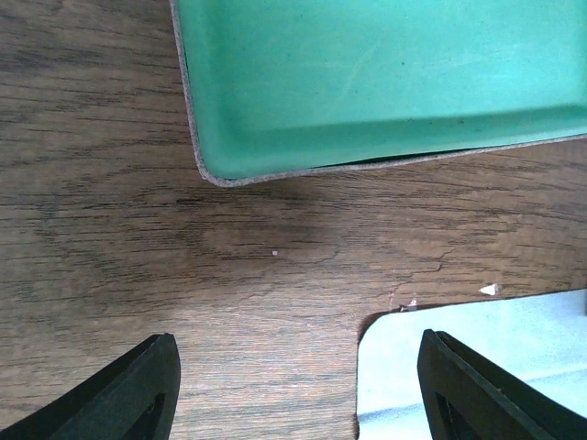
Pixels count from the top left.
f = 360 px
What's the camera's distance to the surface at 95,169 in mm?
Roughly 105 millimetres.
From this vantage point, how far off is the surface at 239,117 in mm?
Roughly 112 millimetres.
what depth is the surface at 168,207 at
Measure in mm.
Roughly 112 millimetres.
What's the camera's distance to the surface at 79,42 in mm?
Roughly 100 millimetres.
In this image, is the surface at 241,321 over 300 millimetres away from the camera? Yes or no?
No.
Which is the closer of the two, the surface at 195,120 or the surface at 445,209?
The surface at 195,120.
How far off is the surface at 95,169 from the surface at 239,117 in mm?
Roughly 45 millimetres.
